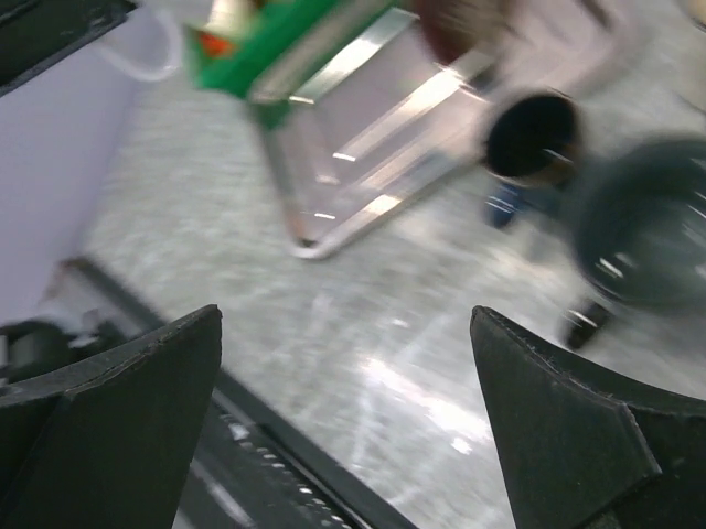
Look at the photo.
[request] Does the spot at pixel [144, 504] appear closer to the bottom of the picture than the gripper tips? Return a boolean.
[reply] True
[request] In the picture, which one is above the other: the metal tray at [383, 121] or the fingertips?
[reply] The metal tray at [383, 121]
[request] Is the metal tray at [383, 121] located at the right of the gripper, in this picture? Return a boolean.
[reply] True
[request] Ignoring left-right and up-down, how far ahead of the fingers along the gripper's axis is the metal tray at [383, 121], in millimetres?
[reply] Approx. 298 millimetres
